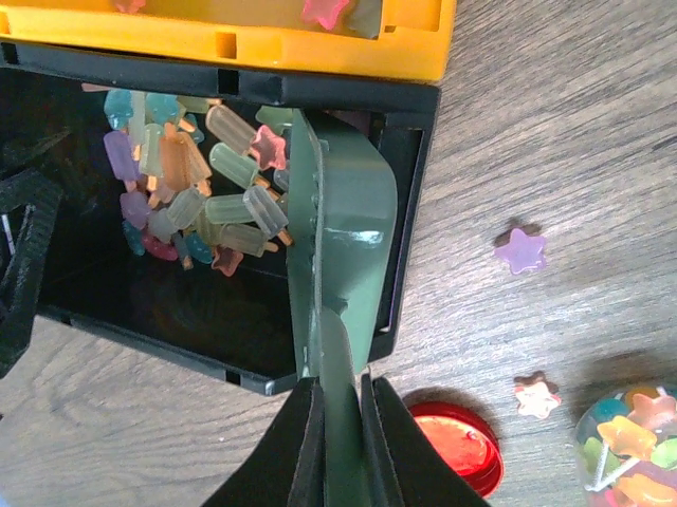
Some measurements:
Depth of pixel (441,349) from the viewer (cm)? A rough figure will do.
22 cm
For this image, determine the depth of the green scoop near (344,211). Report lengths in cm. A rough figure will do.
11 cm
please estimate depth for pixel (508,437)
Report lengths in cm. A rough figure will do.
23 cm
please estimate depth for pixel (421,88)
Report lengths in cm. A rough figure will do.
13 cm
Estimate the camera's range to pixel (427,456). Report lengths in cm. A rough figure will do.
6 cm
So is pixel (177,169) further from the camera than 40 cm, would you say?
no
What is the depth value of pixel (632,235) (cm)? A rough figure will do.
17 cm
